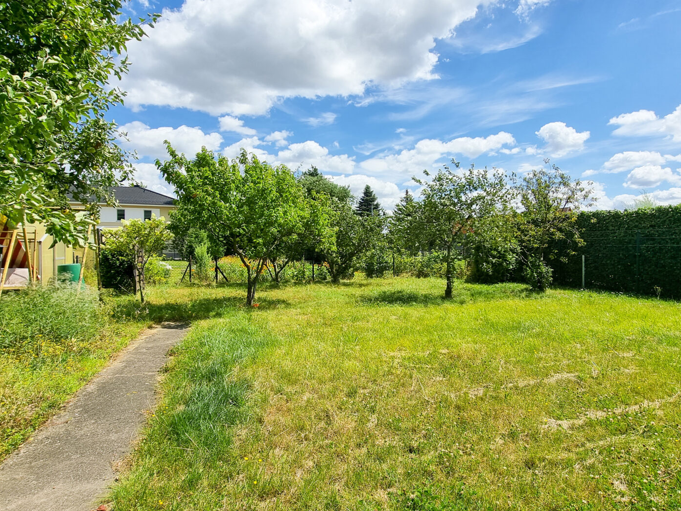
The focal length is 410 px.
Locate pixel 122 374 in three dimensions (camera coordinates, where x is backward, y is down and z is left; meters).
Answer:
(-6.15, 1.66, 3.04)

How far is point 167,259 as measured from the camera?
112ft

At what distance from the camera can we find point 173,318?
399 inches

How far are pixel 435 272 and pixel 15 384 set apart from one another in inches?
684

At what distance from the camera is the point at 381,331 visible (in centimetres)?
800

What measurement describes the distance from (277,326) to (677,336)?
24.3 ft

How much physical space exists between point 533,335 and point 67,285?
8.79 metres

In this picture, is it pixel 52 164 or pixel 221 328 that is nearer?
pixel 52 164

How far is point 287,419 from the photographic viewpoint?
14.7ft

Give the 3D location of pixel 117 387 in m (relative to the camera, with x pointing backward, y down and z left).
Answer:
(-5.63, 1.69, 2.84)

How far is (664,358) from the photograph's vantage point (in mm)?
5697

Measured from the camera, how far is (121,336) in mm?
7924

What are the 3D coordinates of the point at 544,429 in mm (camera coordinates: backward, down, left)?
(-4012, 1737, -2052)

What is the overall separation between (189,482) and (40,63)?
12.5 feet

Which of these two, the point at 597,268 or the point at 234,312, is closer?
the point at 234,312

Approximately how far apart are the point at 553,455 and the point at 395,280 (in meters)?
14.8

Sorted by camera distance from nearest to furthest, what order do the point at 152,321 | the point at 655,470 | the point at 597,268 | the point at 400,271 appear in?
the point at 655,470, the point at 152,321, the point at 597,268, the point at 400,271

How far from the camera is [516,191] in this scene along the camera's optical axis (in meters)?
12.7

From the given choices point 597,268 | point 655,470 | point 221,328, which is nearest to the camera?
point 655,470

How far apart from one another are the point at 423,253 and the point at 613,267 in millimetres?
8591

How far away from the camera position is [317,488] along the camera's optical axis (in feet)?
11.0

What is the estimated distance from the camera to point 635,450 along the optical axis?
11.7 ft

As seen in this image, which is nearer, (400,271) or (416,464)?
(416,464)
